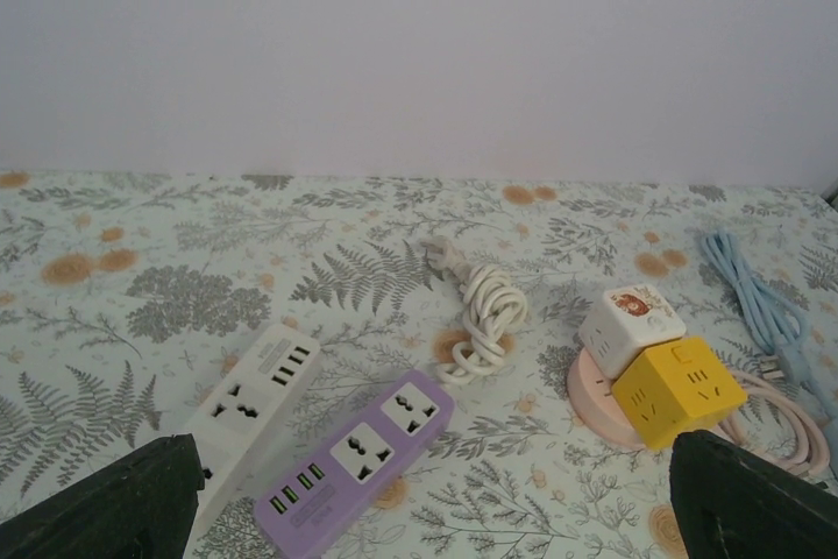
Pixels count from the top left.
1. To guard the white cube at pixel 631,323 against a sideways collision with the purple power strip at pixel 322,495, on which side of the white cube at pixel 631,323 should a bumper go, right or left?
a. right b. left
b. left
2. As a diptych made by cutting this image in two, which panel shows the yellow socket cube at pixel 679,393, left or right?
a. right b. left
a. right
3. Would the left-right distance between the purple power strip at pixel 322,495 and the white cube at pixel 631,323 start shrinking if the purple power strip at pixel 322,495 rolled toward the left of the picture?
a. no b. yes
a. no
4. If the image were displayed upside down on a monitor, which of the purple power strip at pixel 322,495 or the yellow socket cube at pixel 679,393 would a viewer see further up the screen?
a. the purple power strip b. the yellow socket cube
a. the purple power strip
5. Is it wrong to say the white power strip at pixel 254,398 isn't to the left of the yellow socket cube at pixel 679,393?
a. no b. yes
b. yes
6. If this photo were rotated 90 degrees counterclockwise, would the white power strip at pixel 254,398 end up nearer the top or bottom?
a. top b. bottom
b. bottom
